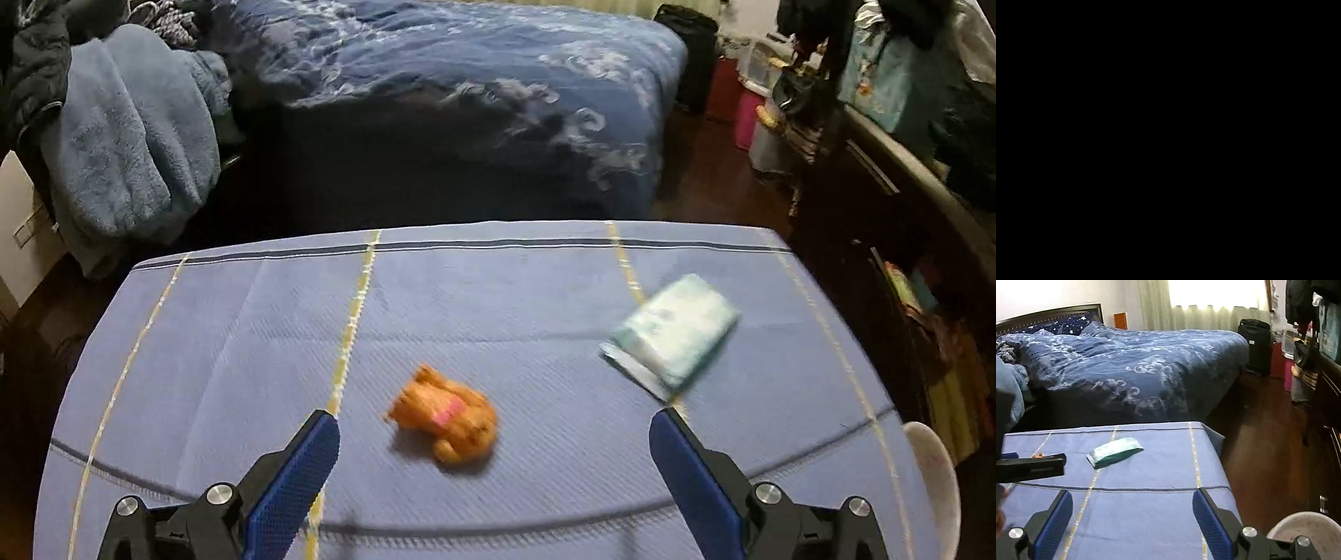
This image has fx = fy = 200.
Point 1248,369 closer than point 1031,505? Yes or no? no
Taking depth into account, what's the distance between point 1287,314 and point 1012,371? around 73.1 in
Give the depth of point 1012,371 relative to the camera. around 26.3 in
Which one is more in the foreground, point 1287,314 or point 1095,322? point 1287,314
Give me the range from the camera to point 1166,480. around 11.4 in
Depth reading at point 1192,347? around 32.5 in
Give me the direct distance from point 1248,369 to point 1031,505. around 109.0 in
